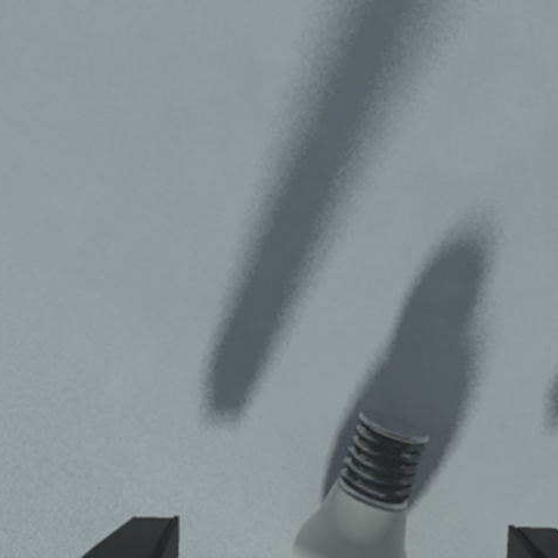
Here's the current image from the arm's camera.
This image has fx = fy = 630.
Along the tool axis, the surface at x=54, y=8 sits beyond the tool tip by 1.0 centimetres.
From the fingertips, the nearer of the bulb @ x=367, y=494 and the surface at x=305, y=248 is the bulb @ x=367, y=494.
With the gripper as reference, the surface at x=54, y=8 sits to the left.
